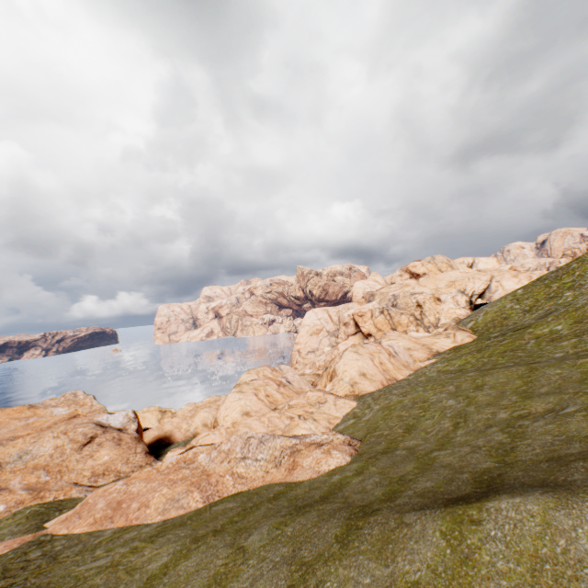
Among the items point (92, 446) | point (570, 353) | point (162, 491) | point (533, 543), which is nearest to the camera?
point (533, 543)

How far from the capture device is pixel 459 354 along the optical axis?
41312mm

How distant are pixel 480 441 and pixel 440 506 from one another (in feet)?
26.3

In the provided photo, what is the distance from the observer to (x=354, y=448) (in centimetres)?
1855

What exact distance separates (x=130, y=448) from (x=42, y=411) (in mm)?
21530

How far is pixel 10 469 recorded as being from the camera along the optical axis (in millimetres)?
26828

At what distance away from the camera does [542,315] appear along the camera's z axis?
4691cm

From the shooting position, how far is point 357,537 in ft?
26.1

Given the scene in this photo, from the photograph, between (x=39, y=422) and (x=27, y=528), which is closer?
(x=27, y=528)

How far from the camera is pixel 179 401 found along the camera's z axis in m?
74.8

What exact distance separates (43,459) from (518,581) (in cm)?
3791

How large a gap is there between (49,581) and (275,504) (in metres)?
9.05

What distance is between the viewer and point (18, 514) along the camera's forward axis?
2011cm

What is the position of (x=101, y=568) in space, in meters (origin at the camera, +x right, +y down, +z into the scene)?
(-7.67, 10.93, 11.72)

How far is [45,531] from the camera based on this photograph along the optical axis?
52.9ft

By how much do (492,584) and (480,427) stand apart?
12.4 metres

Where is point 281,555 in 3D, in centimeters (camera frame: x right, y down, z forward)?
(-37, 776, 873)

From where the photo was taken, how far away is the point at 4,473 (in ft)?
80.0

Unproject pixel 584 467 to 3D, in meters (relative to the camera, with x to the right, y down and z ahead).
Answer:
(7.80, 4.65, 7.89)

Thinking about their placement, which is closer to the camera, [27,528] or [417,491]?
[417,491]

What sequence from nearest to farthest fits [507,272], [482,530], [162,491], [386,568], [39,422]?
[482,530] → [386,568] → [162,491] → [39,422] → [507,272]

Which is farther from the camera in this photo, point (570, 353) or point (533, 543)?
point (570, 353)

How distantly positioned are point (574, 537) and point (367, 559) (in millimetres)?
4269
